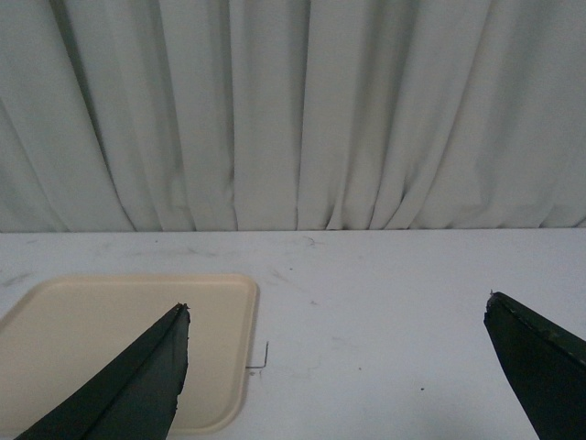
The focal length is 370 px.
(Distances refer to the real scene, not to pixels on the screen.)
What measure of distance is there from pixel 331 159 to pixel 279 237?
163 millimetres

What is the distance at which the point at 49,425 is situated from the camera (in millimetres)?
61

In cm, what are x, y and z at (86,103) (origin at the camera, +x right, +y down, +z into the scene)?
(-28.4, -16.7, 49.7)

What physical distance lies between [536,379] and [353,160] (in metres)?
0.471

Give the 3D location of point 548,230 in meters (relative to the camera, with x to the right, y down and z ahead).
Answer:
(0.442, 0.011, 0.625)

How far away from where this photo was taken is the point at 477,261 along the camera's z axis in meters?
0.551

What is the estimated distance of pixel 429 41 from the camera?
1.400ft

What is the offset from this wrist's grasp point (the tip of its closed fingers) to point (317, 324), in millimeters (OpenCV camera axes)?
(21, 100, 344)

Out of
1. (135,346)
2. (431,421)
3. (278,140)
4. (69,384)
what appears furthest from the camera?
(278,140)

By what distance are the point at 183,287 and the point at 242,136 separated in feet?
0.733

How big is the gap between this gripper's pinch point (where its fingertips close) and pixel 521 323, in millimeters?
48

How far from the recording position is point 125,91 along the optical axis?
45.7cm

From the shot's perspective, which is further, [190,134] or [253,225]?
[253,225]

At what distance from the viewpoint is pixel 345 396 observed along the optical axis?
1.193 ft

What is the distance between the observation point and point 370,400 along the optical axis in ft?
1.181

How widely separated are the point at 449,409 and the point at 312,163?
13.48 inches

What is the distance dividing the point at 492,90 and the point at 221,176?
0.390m

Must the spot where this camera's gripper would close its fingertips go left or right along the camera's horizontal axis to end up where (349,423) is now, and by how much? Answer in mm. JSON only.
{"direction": "right", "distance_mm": 45}

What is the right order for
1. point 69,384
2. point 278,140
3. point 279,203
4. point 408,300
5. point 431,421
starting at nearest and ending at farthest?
point 431,421
point 69,384
point 408,300
point 278,140
point 279,203

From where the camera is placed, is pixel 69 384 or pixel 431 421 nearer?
pixel 431 421

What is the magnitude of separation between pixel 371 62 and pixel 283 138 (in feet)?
0.494

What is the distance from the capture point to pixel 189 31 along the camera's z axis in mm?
424

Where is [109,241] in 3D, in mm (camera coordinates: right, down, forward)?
(-305, 28, 601)

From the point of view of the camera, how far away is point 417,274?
0.526m

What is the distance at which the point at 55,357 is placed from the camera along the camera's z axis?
1.321ft

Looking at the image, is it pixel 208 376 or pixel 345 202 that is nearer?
pixel 208 376

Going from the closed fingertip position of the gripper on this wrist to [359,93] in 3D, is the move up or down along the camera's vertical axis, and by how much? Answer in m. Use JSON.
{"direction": "up", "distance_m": 0.191}
